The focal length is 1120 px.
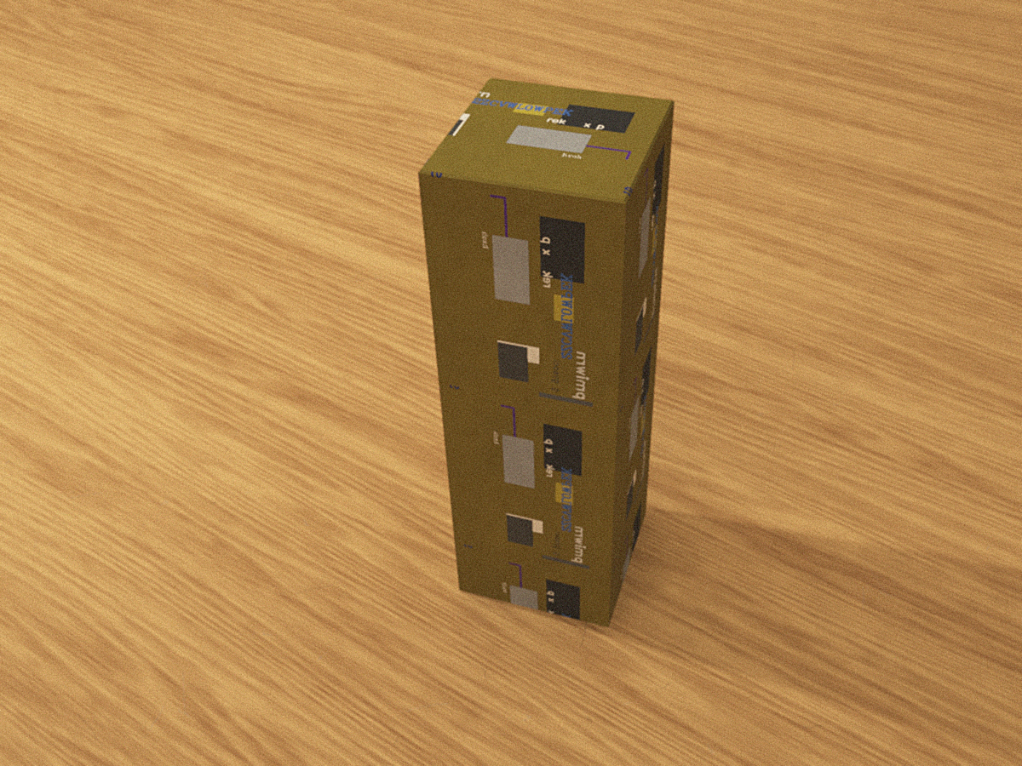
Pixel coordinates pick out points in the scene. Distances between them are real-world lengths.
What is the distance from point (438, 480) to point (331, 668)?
0.370 feet

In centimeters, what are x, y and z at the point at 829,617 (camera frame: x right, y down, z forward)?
(13.4, 9.9, 47.2)

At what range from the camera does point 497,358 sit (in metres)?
0.392

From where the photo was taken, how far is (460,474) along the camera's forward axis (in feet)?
1.439

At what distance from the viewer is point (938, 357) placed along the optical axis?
1.956 feet

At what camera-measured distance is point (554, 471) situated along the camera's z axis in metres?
0.420

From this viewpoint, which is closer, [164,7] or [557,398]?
[557,398]

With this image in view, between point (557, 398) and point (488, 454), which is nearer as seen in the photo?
point (557, 398)

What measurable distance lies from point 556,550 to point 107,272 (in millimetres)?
375

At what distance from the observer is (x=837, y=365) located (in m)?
0.594

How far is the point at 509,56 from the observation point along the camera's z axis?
34.97 inches

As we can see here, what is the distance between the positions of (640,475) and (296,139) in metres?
0.439

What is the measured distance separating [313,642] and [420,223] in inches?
12.58

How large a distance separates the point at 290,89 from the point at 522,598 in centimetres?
52.3

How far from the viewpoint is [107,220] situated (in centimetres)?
72.6

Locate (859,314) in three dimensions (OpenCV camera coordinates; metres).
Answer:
(0.195, -0.038, 0.626)

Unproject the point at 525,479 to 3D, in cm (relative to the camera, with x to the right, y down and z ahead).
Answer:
(0.6, 3.7, 42.8)

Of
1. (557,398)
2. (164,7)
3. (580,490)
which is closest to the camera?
(557,398)

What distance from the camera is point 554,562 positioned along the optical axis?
0.455 meters

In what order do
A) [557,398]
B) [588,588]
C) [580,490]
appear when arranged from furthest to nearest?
[588,588], [580,490], [557,398]

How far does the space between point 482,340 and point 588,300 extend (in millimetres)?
45

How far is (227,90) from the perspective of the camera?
859mm
